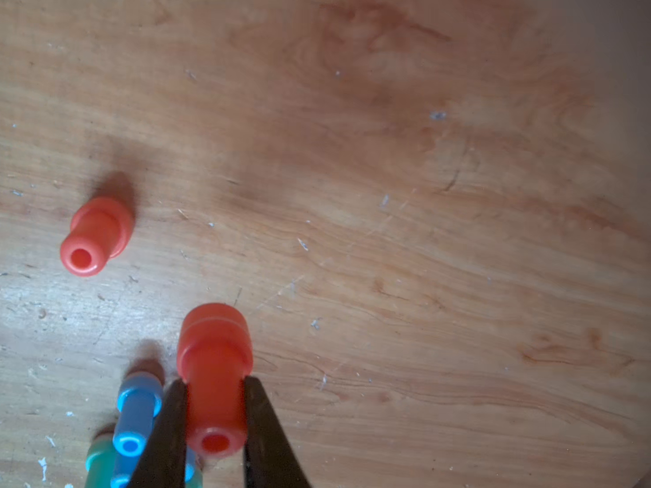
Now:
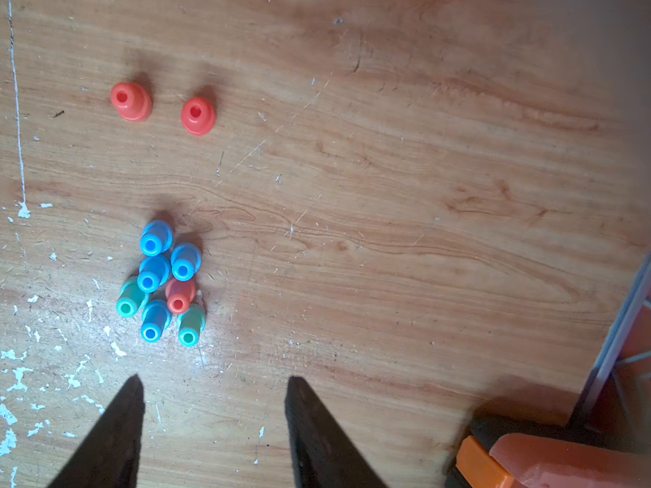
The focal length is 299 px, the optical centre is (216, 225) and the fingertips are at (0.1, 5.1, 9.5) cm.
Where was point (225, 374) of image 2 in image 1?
out of view
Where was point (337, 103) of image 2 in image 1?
[413, 231]
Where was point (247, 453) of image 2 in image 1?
out of view
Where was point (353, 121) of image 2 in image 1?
[431, 255]
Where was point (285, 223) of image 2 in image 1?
[317, 373]
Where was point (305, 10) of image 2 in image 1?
[392, 94]
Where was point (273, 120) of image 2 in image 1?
[318, 249]
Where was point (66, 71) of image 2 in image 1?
out of view
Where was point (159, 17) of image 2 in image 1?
[149, 84]
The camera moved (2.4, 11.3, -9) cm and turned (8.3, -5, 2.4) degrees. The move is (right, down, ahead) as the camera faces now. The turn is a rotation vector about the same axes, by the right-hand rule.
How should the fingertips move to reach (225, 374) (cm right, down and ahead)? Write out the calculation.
Same point in image 1: out of view, so can't triangulate
Depth by eye ~ 28.8 cm
Right of the camera ~ 0.8 cm
Down from the camera ~ 13.3 cm
Offset = (right, down, depth) - fingertips = (0.8, 13.3, 28.8) - (0.1, 5.1, 9.5) = (0.7, 8.2, 19.3) cm
Between the fingers? no
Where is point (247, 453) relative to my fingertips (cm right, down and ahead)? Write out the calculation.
Same point in image 1: out of view, so can't triangulate
Depth by eye ~ 30.4 cm
Right of the camera ~ 3.2 cm
Down from the camera ~ 21.6 cm
Offset = (right, down, depth) - fingertips = (3.2, 21.6, 30.4) - (0.1, 5.1, 9.5) = (3.1, 16.5, 20.9) cm
Between the fingers? no
